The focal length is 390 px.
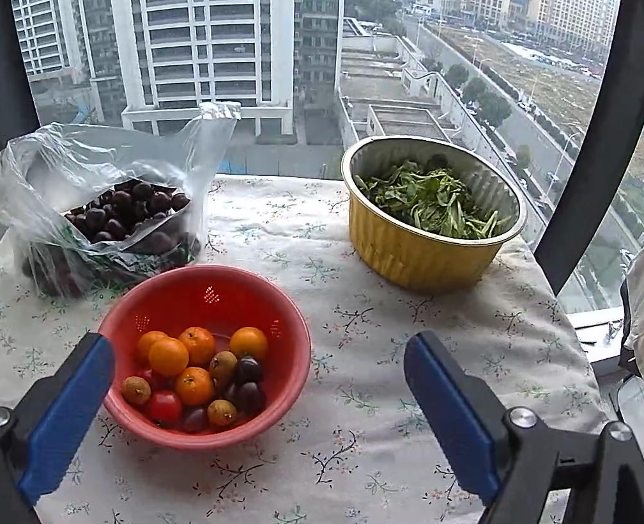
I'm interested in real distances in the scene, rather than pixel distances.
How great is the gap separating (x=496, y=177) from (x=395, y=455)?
387 mm

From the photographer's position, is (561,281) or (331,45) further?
(561,281)

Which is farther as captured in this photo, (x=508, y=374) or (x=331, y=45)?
(x=331, y=45)

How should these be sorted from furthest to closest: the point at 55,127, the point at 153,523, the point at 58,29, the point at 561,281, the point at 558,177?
the point at 561,281 > the point at 558,177 > the point at 58,29 > the point at 55,127 > the point at 153,523

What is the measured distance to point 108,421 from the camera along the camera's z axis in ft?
1.019

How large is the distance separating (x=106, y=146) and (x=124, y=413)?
31.2 cm

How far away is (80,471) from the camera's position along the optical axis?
0.270 meters

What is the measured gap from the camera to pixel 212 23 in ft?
1.581

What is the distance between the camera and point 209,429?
320mm

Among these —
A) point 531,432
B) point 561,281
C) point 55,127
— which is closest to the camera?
point 531,432

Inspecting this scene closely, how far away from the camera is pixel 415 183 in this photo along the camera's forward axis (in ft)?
1.657

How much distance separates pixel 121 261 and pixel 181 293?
87mm

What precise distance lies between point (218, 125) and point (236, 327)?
8.70 inches

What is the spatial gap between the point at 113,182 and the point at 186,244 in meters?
0.122

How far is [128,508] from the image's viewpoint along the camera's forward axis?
259 mm

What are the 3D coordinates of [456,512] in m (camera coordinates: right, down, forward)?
(0.129, 0.224, 0.287)

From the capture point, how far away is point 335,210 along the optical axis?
0.567 metres

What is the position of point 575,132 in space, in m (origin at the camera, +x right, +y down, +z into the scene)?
(0.531, -0.244, 0.650)

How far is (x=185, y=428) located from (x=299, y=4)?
0.551 meters

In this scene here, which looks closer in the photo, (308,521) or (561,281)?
(308,521)

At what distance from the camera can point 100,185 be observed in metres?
0.412

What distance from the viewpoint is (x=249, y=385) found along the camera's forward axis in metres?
0.331

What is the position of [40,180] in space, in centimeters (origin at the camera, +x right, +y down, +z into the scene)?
(-31.8, -8.9, 35.6)
